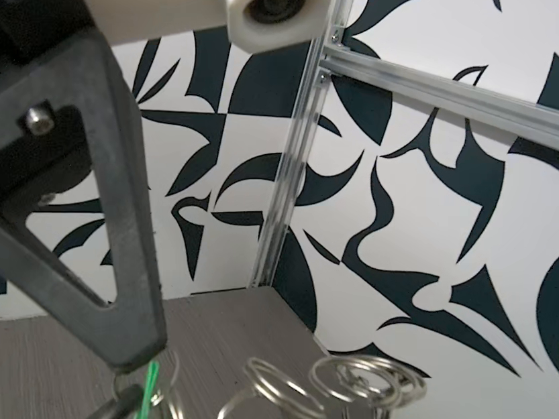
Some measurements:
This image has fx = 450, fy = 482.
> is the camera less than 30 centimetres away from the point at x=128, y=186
Yes
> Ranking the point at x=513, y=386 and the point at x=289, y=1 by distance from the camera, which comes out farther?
The point at x=513, y=386
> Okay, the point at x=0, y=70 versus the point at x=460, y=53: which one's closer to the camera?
The point at x=0, y=70
